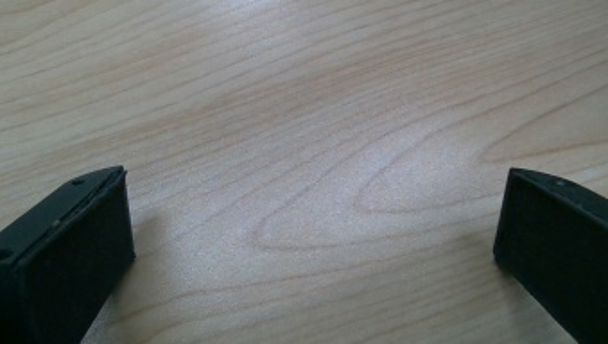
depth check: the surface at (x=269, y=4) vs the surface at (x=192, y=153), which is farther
the surface at (x=269, y=4)
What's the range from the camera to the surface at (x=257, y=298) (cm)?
about 9.3 cm
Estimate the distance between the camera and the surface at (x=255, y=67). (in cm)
about 12.2 cm
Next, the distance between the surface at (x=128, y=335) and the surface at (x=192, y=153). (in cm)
about 4.9 cm
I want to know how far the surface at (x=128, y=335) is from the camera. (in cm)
about 8.8 cm
